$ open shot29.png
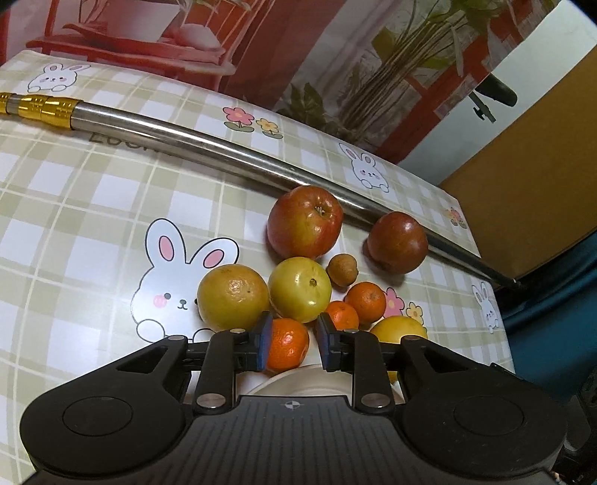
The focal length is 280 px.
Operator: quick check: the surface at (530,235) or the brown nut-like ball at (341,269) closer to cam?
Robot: the brown nut-like ball at (341,269)
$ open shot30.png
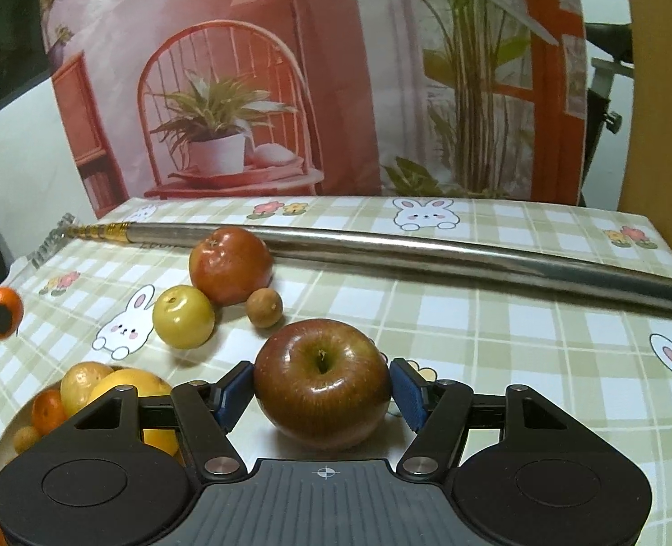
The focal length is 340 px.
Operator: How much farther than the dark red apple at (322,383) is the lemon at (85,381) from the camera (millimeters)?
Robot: 39 mm
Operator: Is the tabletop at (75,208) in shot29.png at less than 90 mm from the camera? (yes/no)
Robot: no
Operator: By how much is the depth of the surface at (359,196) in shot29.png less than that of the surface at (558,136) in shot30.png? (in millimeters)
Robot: 193 mm
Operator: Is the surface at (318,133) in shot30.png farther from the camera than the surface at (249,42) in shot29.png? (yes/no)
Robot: yes
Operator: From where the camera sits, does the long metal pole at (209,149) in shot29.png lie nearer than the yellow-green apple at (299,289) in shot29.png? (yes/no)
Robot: no
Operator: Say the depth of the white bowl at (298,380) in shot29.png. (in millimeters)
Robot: 165 mm
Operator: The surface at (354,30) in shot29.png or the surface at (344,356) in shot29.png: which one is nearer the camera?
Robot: the surface at (344,356) in shot29.png
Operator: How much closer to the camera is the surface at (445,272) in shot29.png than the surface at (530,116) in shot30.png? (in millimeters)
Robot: 116 mm
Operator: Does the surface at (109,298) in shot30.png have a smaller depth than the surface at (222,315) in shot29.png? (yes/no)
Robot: no
